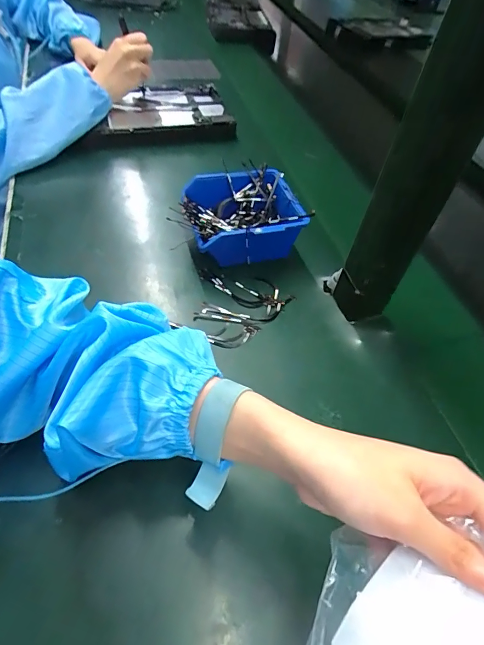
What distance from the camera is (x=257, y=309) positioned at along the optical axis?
0.43 meters

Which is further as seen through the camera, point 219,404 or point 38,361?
point 38,361

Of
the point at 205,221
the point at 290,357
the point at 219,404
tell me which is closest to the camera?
the point at 219,404

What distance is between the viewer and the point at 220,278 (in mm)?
460

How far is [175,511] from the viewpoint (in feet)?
0.98

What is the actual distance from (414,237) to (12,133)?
0.53 metres

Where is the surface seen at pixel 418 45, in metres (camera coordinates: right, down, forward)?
(0.454, -0.713, 1.031)

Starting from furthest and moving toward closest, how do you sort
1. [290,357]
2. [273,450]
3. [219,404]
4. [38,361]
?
[290,357] → [38,361] → [219,404] → [273,450]

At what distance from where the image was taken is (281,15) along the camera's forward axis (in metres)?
1.31

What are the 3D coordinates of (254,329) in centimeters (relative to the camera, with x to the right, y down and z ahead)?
(1.3, 0.8, 41.5)

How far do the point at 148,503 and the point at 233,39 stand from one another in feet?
3.81

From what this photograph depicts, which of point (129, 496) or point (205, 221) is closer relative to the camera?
point (129, 496)

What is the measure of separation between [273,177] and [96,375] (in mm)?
355

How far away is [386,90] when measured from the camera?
34.50 inches

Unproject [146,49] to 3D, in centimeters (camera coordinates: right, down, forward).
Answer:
(-15.1, -43.2, 63.4)

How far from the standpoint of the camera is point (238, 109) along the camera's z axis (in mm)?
810

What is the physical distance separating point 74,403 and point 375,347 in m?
0.30

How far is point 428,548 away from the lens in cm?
17.7

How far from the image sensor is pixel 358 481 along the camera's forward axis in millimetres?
185

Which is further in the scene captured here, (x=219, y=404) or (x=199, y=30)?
(x=199, y=30)

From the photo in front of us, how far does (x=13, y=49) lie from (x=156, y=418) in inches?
32.75

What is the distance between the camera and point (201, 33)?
43.33 inches

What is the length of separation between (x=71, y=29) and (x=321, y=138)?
576mm
